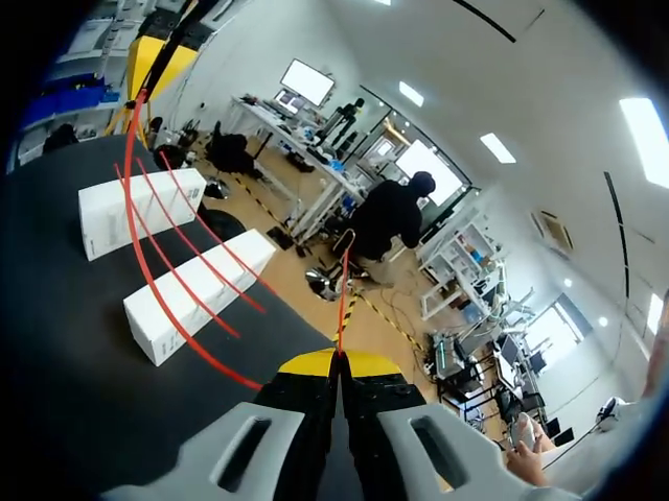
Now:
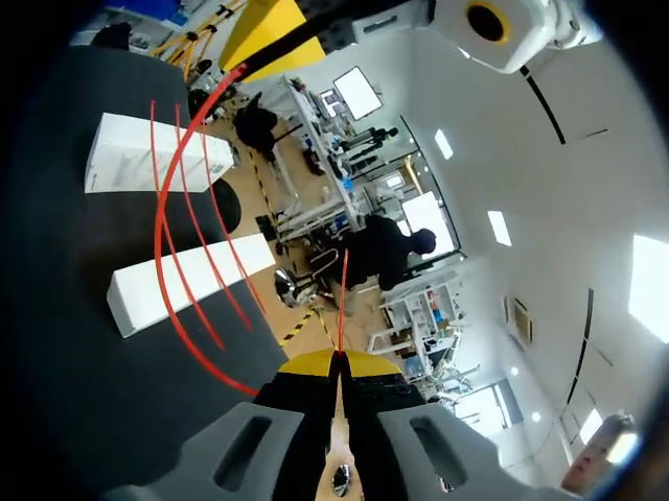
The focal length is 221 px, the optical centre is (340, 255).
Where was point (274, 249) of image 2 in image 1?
[295, 254]
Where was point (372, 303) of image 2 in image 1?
[411, 268]
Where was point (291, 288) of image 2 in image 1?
[326, 283]
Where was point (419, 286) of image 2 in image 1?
[448, 235]
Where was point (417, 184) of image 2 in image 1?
[406, 141]
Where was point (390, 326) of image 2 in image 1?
[436, 282]
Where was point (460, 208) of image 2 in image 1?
[454, 146]
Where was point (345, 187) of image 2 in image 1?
[335, 169]
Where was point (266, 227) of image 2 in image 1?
[279, 237]
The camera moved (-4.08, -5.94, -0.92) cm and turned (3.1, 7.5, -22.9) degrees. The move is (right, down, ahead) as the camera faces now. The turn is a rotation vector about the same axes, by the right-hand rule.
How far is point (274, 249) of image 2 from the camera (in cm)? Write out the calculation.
Match in image 1: (295, 254)
Lens distortion: small
Without the rotation = (295, 254) rotated by (-3.1, -7.5, 22.9) degrees = (266, 242)
Parallax in x = 266 - 274 = -8 px, too small to triangulate
Depth ~ 189.4 cm
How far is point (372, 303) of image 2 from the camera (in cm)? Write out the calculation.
Match in image 1: (411, 268)
Lens distortion: small
Without the rotation = (411, 268) rotated by (-3.1, -7.5, 22.9) degrees = (369, 300)
Parallax in x = 369 - 372 = -3 px, too small to triangulate
Depth ~ 404.4 cm
